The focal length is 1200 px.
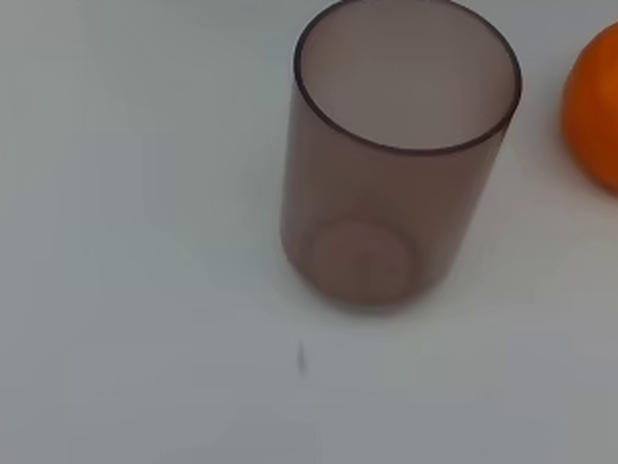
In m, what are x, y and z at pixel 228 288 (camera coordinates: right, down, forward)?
(-0.029, 0.021, 0.436)

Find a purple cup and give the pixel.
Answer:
(393, 143)

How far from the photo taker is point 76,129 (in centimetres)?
47.2

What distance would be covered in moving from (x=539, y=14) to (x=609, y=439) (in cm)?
19.5

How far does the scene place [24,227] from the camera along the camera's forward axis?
44.4 centimetres

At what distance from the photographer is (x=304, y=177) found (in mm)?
394

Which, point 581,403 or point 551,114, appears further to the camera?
point 551,114

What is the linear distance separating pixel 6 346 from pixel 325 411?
11.3cm

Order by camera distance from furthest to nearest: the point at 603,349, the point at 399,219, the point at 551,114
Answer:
the point at 551,114 > the point at 603,349 > the point at 399,219

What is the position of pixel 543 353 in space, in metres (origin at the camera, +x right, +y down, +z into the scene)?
(0.081, 0.042, 0.432)

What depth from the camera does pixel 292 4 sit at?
51.9 centimetres

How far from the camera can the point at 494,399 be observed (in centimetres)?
42.0

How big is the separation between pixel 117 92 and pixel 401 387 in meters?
0.168

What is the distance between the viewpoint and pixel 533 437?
1.355 ft

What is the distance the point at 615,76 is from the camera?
45.5cm

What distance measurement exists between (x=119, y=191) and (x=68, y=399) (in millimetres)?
89

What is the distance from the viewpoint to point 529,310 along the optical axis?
0.442m
